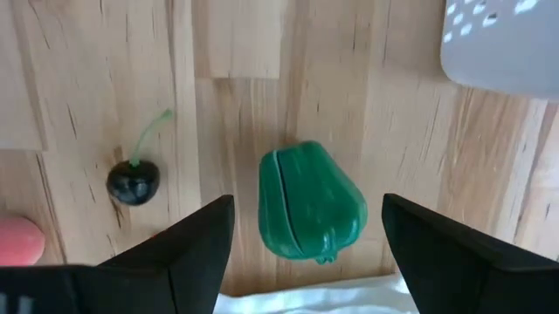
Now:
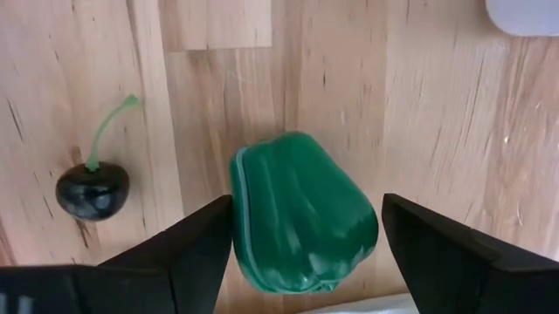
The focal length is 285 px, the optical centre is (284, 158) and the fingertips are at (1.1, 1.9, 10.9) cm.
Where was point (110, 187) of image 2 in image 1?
[147, 180]
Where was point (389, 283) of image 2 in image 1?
[361, 268]
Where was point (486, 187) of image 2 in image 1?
[439, 195]
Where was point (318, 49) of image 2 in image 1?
[314, 83]
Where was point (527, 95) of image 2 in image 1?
[471, 128]
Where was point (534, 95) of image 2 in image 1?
[477, 129]
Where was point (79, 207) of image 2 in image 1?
[122, 193]
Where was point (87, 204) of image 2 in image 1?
[130, 192]
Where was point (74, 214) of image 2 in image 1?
[118, 199]
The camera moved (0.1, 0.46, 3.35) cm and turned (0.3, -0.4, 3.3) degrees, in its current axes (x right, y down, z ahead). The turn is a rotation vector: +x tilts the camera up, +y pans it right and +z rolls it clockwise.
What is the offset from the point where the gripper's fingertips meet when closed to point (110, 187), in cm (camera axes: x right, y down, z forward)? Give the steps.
Match in image 1: (147, 180)
Lens distortion: small
With the camera's turn undone = (147, 180) rotated by (-0.3, 0.4, -3.3) degrees = (151, 189)
Shift in x = 151 - 110 = 41 px
Pixels from centre = 151 - 284 = -133 px
Depth = (focal length · move right - pixels from centre · move ahead) / shift = (285 · 0.1 - (-133) · 3.35) / 41 = (28.5 - (-445.55)) / 41 = 474.05 / 41 = 11.6 cm
Right of the camera = (x - centre x) · depth / focal length = (110 - 284) · 11.6 / 285 = -7.1 cm
Down from the camera = (y - centre y) · depth / focal length = (187 - 158) · 11.6 / 285 = 1.2 cm
From the fingertips = (right, down, depth) - fingertips = (-7.1, 1.2, 11.6) - (1.1, 1.9, 10.9) = (-8.2, -0.7, 0.7) cm
Between the fingers? no
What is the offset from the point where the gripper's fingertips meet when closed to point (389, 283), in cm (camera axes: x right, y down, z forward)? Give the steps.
Match in image 1: (361, 268)
Lens distortion: small
With the camera's turn undone = (361, 268) rotated by (-0.3, 0.4, -3.3) degrees = (370, 265)
Shift in x = 370 - 389 = -19 px
Pixels from centre = 370 - 284 = 86 px
Depth = (focal length · move right - pixels from centre · move ahead) / shift = (285 · 0.1 - 86 · 3.35) / (-19) = (28.5 - 288.1) / (-19) = -259.6 / (-19) = 13.7 cm
Right of the camera = (x - centre x) · depth / focal length = (389 - 284) · 13.7 / 285 = 5.0 cm
Down from the camera = (y - centre y) · depth / focal length = (283 - 158) · 13.7 / 285 = 6.0 cm
From the fingertips = (right, down, depth) - fingertips = (5.0, 6.0, 13.7) - (1.1, 1.9, 10.9) = (3.9, 4.1, 2.8) cm
Between the fingers? no
